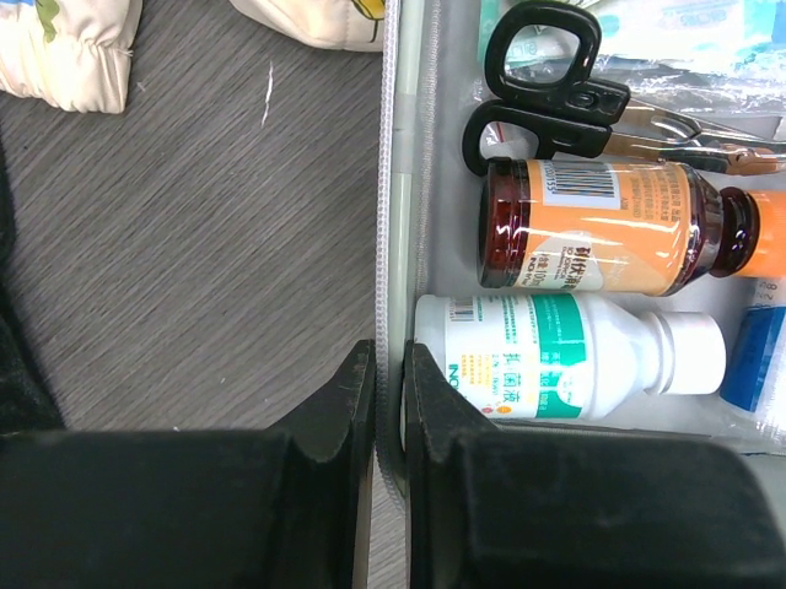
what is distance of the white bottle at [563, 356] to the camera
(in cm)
15.2
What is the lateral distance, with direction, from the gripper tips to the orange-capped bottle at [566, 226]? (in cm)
right: 5.4
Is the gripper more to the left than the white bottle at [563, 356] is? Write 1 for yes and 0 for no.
1
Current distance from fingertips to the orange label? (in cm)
7.7
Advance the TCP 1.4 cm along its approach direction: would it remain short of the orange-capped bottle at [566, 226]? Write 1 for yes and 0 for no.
1
